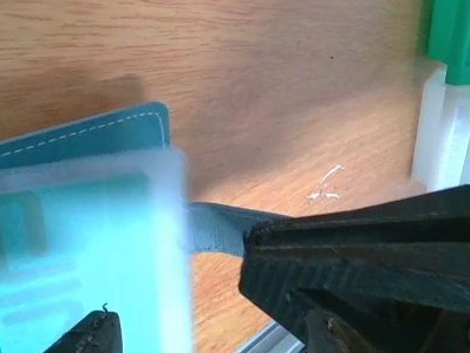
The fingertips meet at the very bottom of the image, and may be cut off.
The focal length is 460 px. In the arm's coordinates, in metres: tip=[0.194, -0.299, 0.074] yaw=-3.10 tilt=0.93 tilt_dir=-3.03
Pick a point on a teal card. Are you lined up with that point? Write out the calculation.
Teal card: pixel (20, 262)
Spot straight below the gripper: (76, 261)
Gap right in the image ~ -0.012 m
Gap up in the image ~ 0.004 m
Image right, in the arm's axes = (cos(yaw), sin(yaw)) = (cos(-3.10), sin(-3.10)) = (-0.999, -0.042)
Image up, in the arm's axes = (-sin(yaw), cos(yaw)) = (0.042, -0.999)
Move = gap right * image right + gap up * image up = -0.012 * (-0.999, -0.042) + 0.004 * (0.042, -0.999) = (0.012, -0.003) m
New position = tip + move = (0.194, -0.299) + (0.012, -0.003) = (0.206, -0.302) m
Length of the move = sqrt(0.012**2 + (-0.003)**2) = 0.012 m
Lined up (within 0.02 m)? 0.012 < 0.02, so yes
